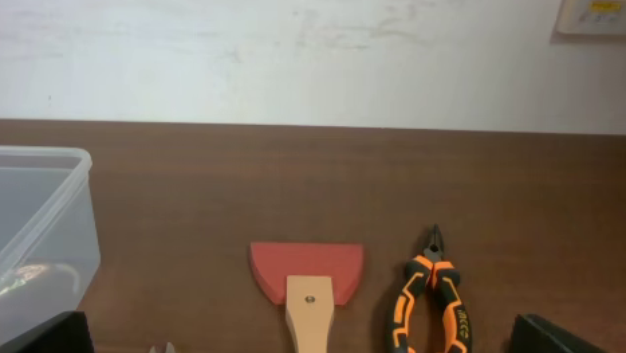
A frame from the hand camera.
closer one? pixel column 575, row 287 / pixel column 619, row 171 Going with pixel column 575, row 287.
Give me the direct distance from pixel column 440, row 156 to pixel column 619, row 171. In cm, please. Somewhere around 21.7 centimetres.
Pixel column 174, row 242 or pixel column 385, row 10, farther from camera? Probably pixel column 385, row 10.
Tell me how far into the scene pixel column 440, row 156 sits, measured from the camera. In cm, please. 56.1 centimetres from the camera.
Tell me the distance from the camera to pixel column 381, row 173. In cm, please. About 51.6 centimetres from the camera.
Give an estimate of the distance between pixel column 492, row 36 and pixel column 575, row 287. In cm, please. The distance is about 34.1 centimetres.
what's the real distance pixel column 381, row 173 to pixel column 385, row 10
In cm, please. roughly 20.9 centimetres
